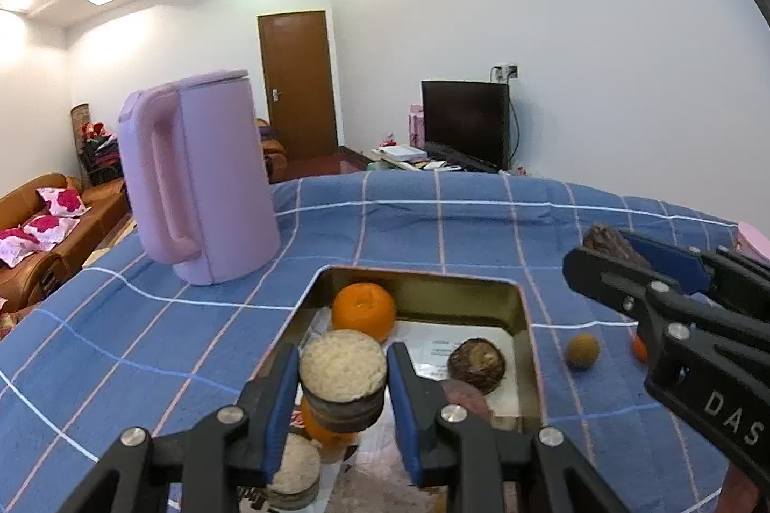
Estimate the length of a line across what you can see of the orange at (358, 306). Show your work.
Physical size: about 4.4 cm
Edge pixels: (334, 300), (395, 317)
Size in the image = sqrt((395 - 334)^2 + (317 - 300)^2) = 63 px
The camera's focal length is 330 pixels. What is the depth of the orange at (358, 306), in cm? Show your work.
Distance = focal length * physical size / size in the image = 330 * 4.4 / 63 = 23.0 cm
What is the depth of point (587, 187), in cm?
33.8
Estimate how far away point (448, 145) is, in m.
1.816
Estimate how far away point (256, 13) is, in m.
3.095
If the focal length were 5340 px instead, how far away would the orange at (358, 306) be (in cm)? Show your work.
Distance = focal length * physical size / size in the image = 5340 * 4.4 / 63 = 373.0 cm
